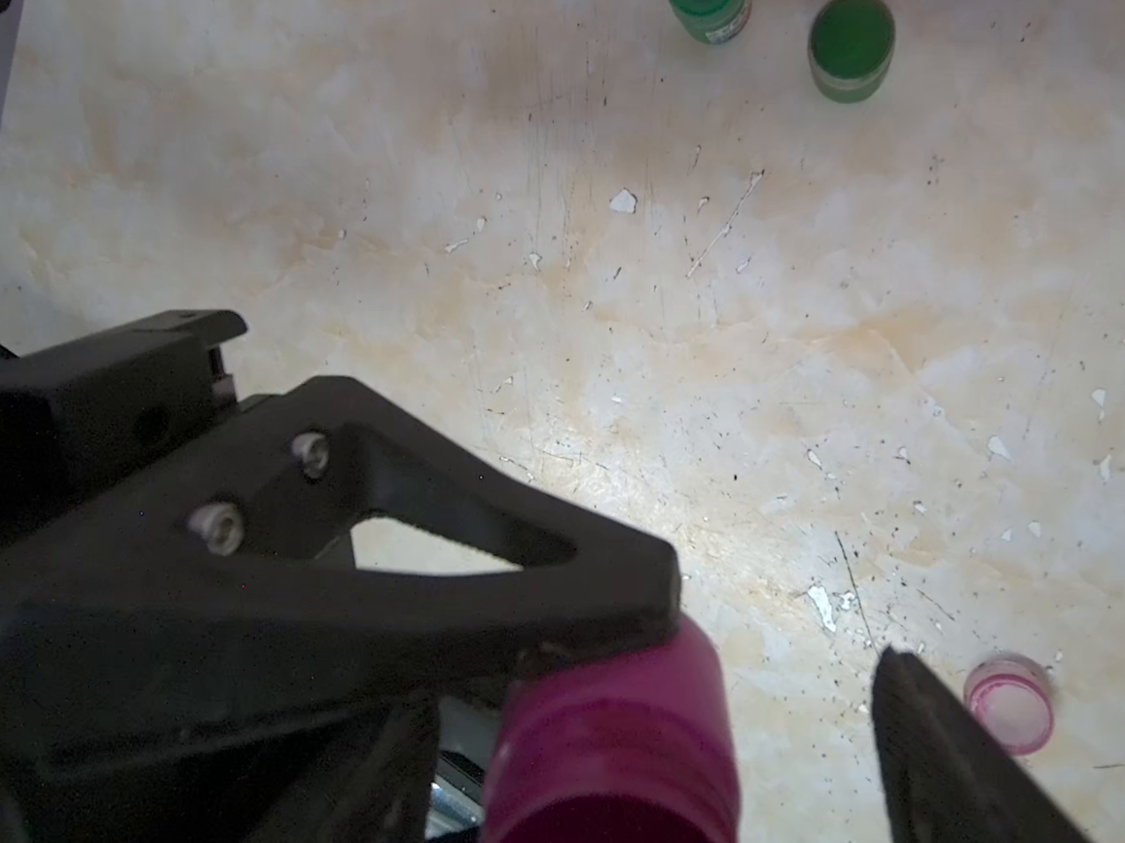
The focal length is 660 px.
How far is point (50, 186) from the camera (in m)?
0.437
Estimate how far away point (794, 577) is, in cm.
31.3
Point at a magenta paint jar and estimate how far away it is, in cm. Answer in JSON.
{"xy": [612, 780], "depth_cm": 7.3}
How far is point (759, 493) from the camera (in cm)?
31.5
